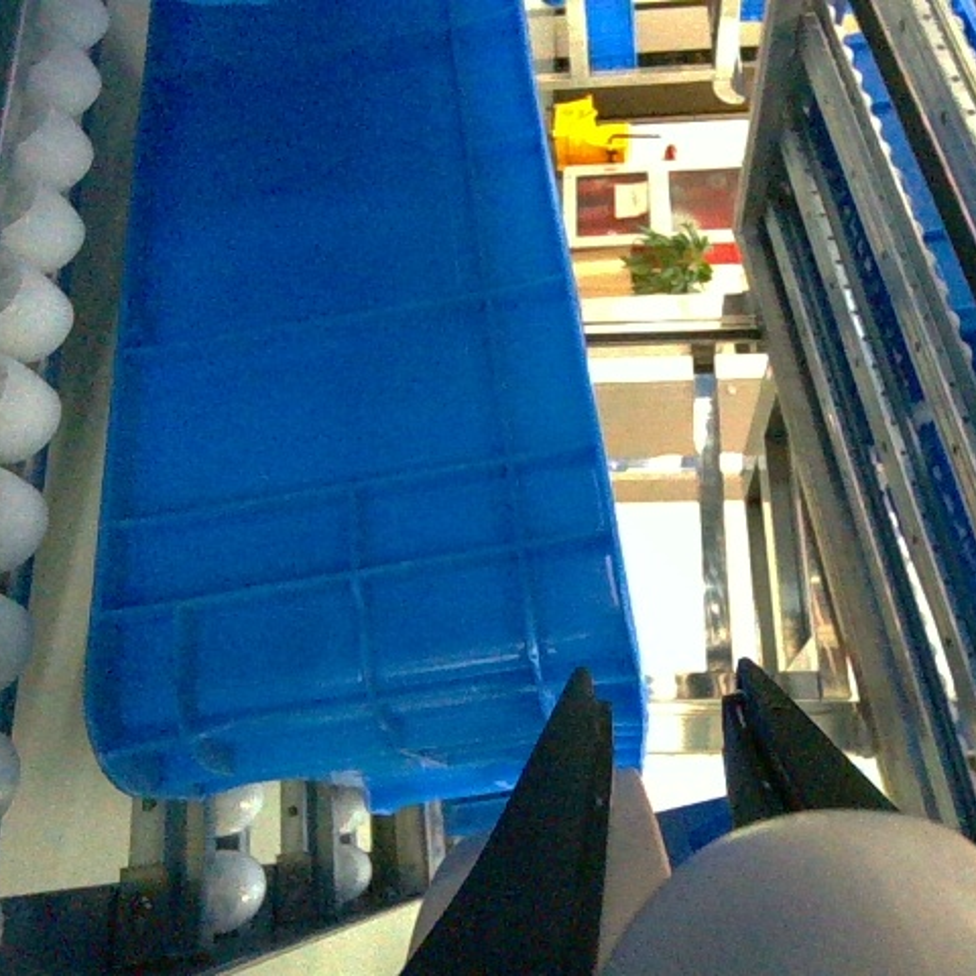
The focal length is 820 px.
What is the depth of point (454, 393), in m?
0.256
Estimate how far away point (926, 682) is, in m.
0.849
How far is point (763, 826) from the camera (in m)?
0.064
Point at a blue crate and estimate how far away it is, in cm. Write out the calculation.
Location: (362, 560)
Endpoints: (112, 405), (592, 405)
Apparent size = 592 - 112 = 480 px
Physical size ≈ 15.1 cm
Depth = focal length * physical size / apparent size = 820 * 15.1 / 480 = 25.8 cm
